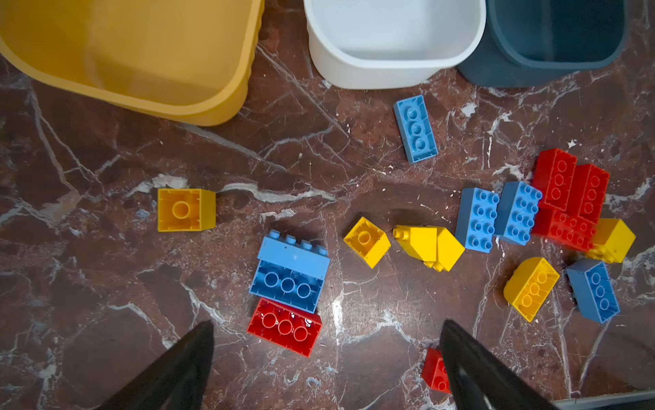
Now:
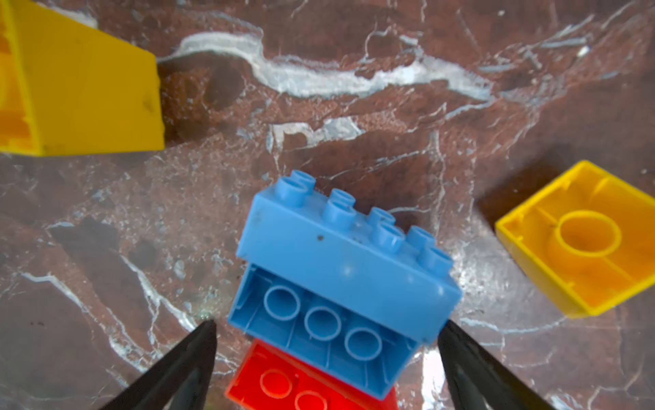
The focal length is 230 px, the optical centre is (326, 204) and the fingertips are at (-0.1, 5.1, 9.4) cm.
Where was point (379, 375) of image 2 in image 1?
[311, 303]
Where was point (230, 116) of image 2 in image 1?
[243, 211]
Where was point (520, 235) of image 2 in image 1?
[349, 241]
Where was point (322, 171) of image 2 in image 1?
[282, 228]
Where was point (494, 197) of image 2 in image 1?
[344, 231]
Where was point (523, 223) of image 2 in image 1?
[350, 238]
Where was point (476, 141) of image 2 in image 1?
[333, 213]
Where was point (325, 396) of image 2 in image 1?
[291, 320]
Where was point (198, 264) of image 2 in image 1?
[224, 279]
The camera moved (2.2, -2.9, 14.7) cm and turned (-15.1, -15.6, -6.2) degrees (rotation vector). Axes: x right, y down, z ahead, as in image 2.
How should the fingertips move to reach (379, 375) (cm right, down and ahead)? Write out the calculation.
In image 1: (311, 303)
Lens distortion: small
Without the rotation = (311, 303) rotated by (15.1, 15.6, 6.2) degrees = (366, 239)
Parallax in y = 239 - 375 = -136 px
Pixels from centre = 239 - 204 = 35 px
Depth = (focal length * move down - pixels from centre * move ahead) / parallax = (230 * (-2.9) - 35 * 14.7) / (-136) = (-667 - 514.5) / (-136) = -1181.5 / (-136) = 8.7 cm
Right of the camera: about 2.0 cm
Down from the camera: about 6.1 cm
Offset = (right, down, depth) - fingertips = (2.0, 6.1, 8.7) - (-0.1, 5.1, 9.4) = (2.1, 1.0, -0.7) cm
If I closed now, would that point be between the fingertips? maybe
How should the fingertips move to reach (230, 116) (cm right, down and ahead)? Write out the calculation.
In image 1: (243, 211)
Lens distortion: small
Without the rotation = (243, 211) rotated by (15.1, 15.6, 6.2) degrees = (311, 145)
Parallax in x = 311 - 230 = 81 px
Pixels from centre = 311 - 326 = -15 px
Depth = (focal length * move right - pixels from centre * move ahead) / parallax = (230 * 2.2 - (-15) * 14.7) / 81 = (506 - (-220.5)) / 81 = 726.5 / 81 = 9.0 cm
Right of the camera: about -3.7 cm
Down from the camera: about -3.2 cm
Offset = (right, down, depth) - fingertips = (-3.7, -3.2, 9.0) - (-0.1, 5.1, 9.4) = (-3.6, -8.3, -0.4) cm
If I closed now, would that point be between the fingertips? no
